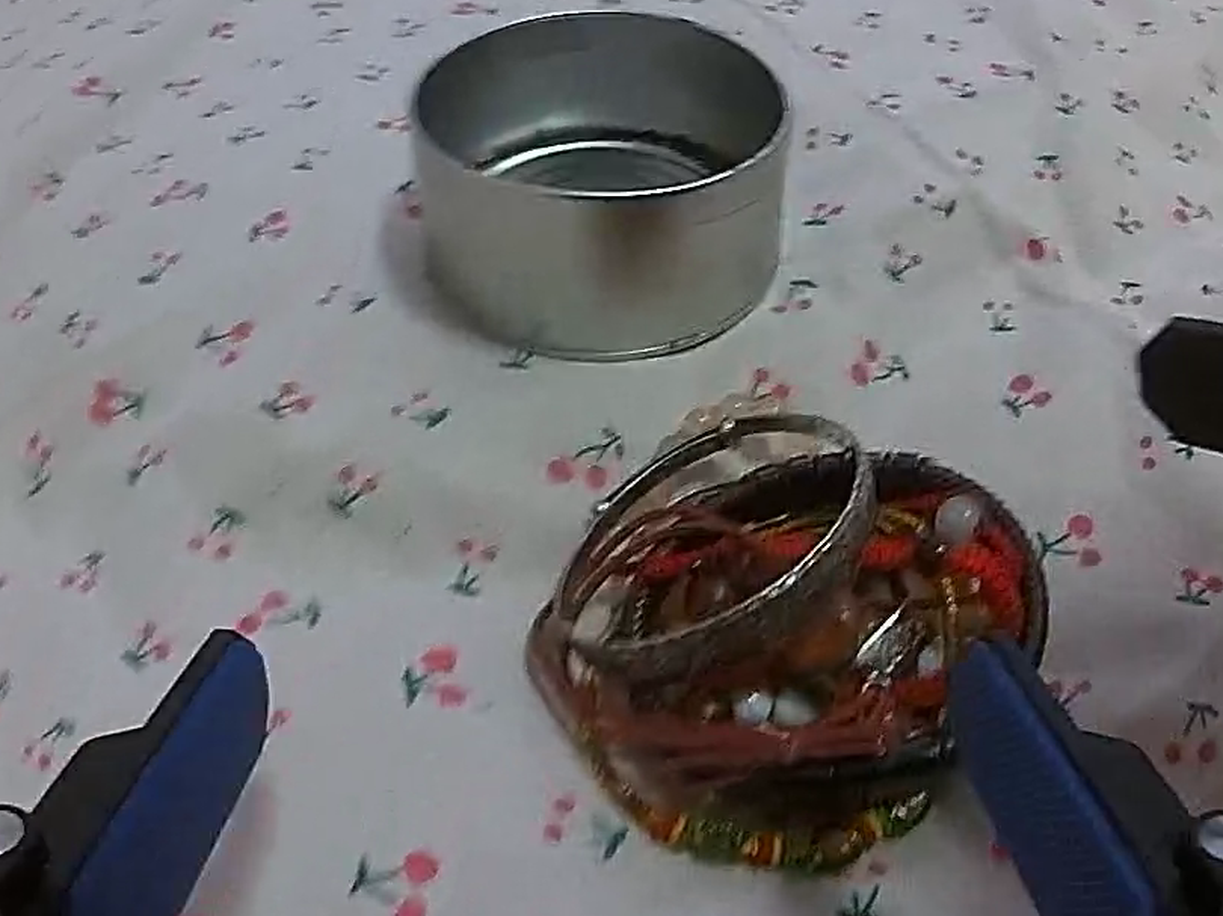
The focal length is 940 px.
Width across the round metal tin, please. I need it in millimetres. approximately 89 mm
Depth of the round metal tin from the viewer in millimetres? approximately 198 mm
